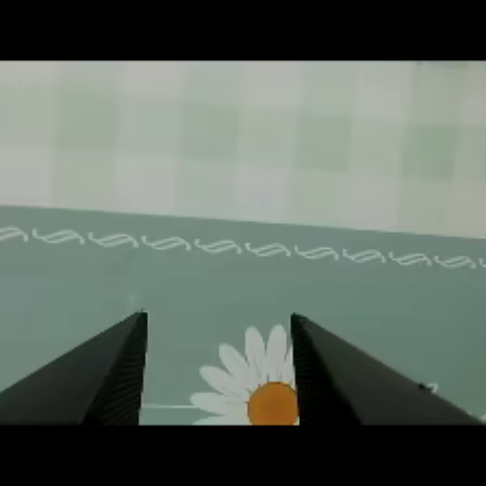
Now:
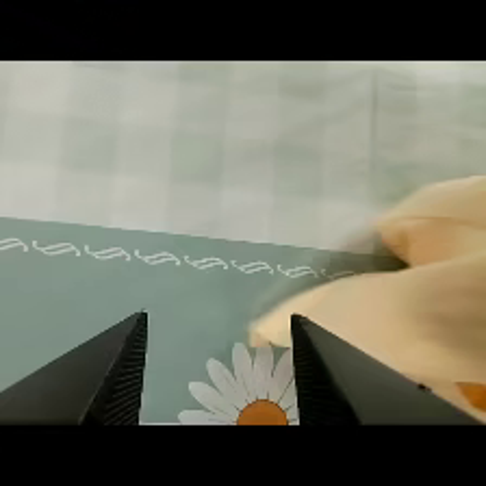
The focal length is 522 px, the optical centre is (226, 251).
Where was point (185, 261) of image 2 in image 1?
[196, 246]
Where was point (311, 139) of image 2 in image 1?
[338, 101]
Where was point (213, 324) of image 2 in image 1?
[226, 310]
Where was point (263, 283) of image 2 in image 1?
[279, 266]
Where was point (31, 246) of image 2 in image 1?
[31, 235]
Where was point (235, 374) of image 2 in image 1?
[247, 358]
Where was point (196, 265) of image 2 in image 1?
[207, 250]
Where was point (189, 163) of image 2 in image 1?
[199, 135]
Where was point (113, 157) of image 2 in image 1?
[114, 131]
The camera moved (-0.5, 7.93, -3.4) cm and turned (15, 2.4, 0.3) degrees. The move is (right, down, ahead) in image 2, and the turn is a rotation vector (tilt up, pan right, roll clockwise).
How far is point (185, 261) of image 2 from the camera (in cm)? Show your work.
Same point in image 1: (196, 246)
Lens distortion: small
With the camera's turn undone = (196, 246) rotated by (-15, -2.4, -0.3) degrees = (173, 386)
Parallax in y = 386 - 261 = 125 px
Pixels from centre = 386 - 251 = 135 px
Depth = (focal length · move down - pixels from centre · move ahead) / parallax = (522 · 7.93 - 135 · (-3.4)) / 125 = (4139.46 - (-459)) / 125 = 4598.46 / 125 = 36.8 cm
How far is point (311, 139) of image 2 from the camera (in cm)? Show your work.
Same point in image 1: (338, 101)
Lens distortion: small
With the camera's turn undone = (338, 101) rotated by (-15, -2.4, -0.3) degrees = (311, 242)
Parallax in y = 242 - 139 = 103 px
Pixels from centre = 242 - 251 = -9 px
Depth = (focal length · move down - pixels from centre · move ahead) / parallax = (522 · 7.93 - (-9) · (-3.4)) / 103 = (4139.46 - 30.6) / 103 = 4108.86 / 103 = 39.9 cm
